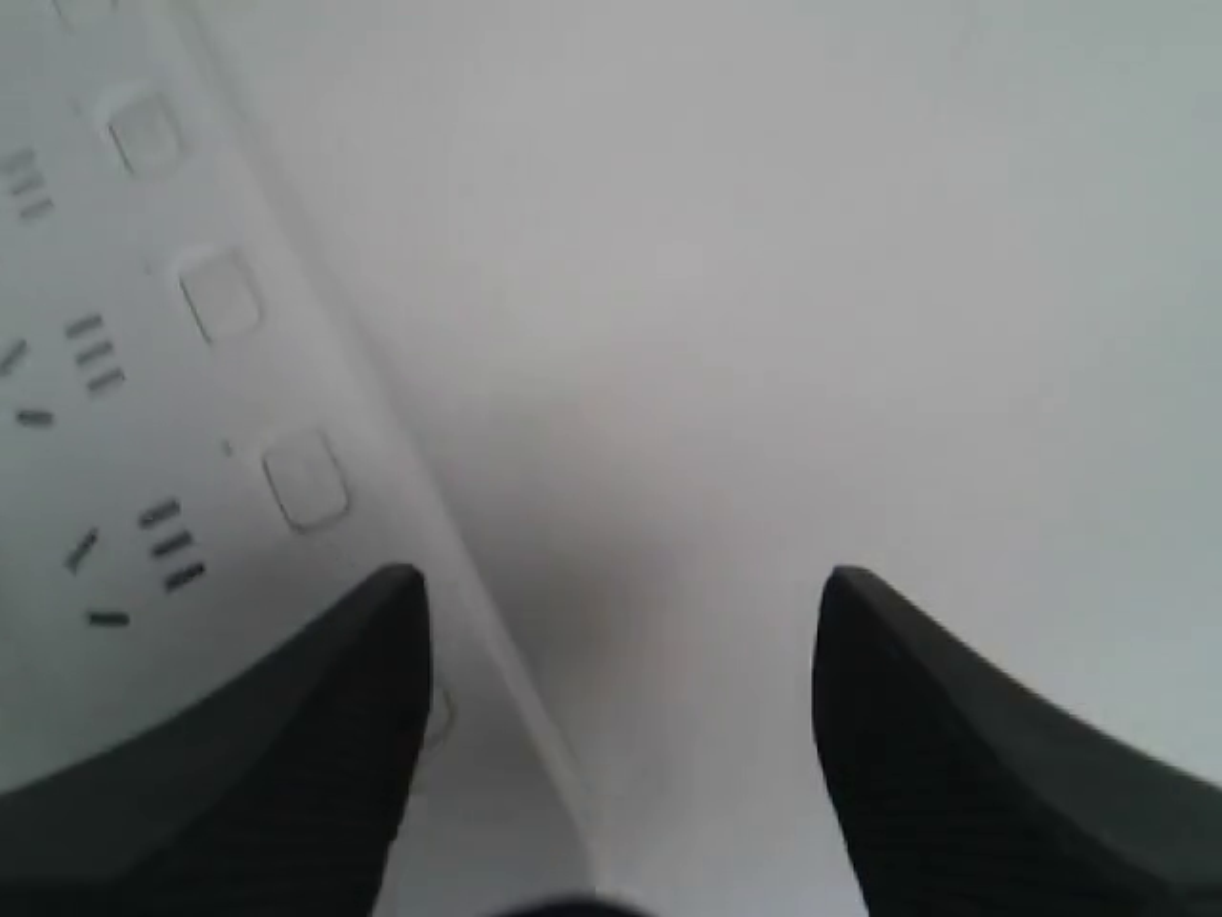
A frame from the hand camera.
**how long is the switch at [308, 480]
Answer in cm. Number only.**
1.7

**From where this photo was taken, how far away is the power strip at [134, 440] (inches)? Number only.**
6.6

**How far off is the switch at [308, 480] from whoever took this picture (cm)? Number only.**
16.4

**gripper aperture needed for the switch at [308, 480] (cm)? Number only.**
1.2

